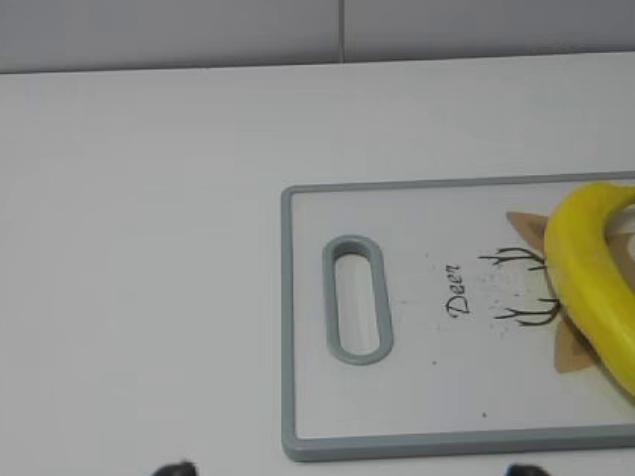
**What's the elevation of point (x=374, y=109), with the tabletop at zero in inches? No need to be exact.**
0 inches.

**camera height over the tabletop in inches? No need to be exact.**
14 inches.

